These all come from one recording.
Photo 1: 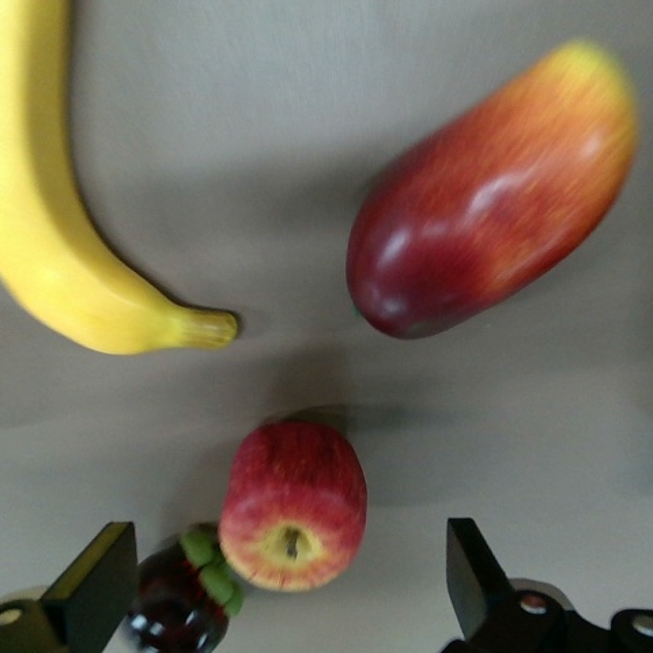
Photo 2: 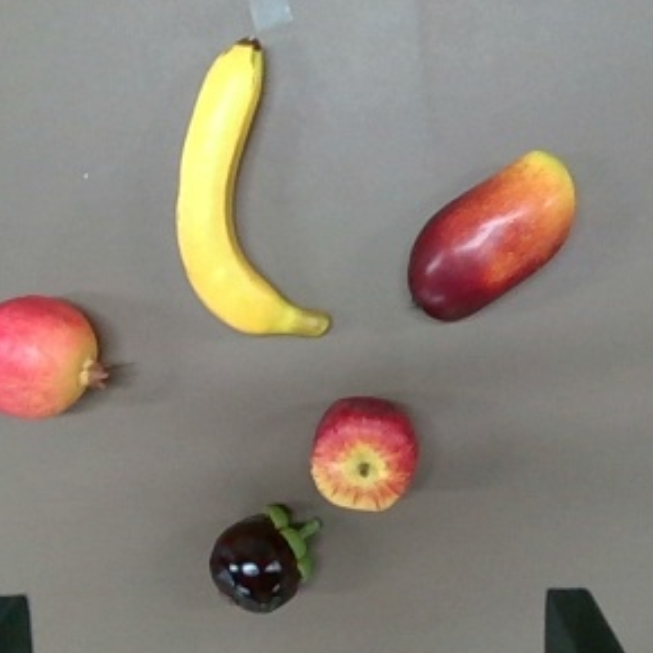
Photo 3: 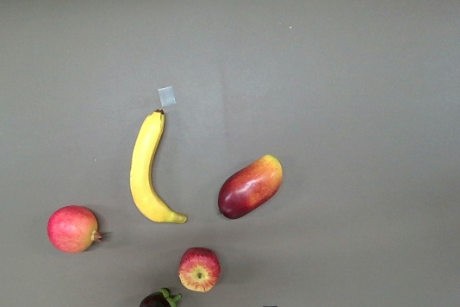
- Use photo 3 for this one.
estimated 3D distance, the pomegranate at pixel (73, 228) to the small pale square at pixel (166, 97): 10.3 inches
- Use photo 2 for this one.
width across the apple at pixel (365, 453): 2.5 inches
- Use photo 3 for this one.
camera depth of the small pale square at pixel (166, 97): 21.8 inches
